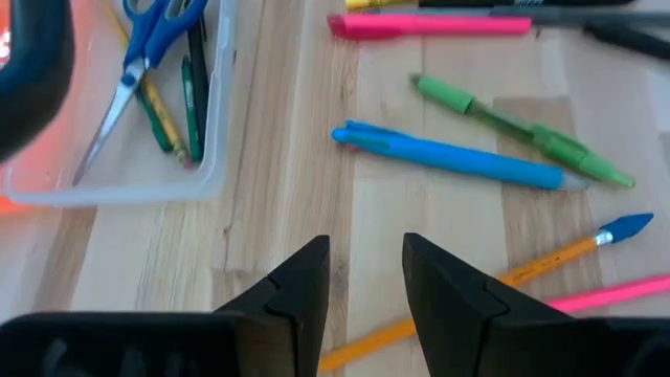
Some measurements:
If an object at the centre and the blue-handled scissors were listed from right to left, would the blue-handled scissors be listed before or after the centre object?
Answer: after
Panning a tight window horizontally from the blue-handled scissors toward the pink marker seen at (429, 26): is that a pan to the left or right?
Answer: right
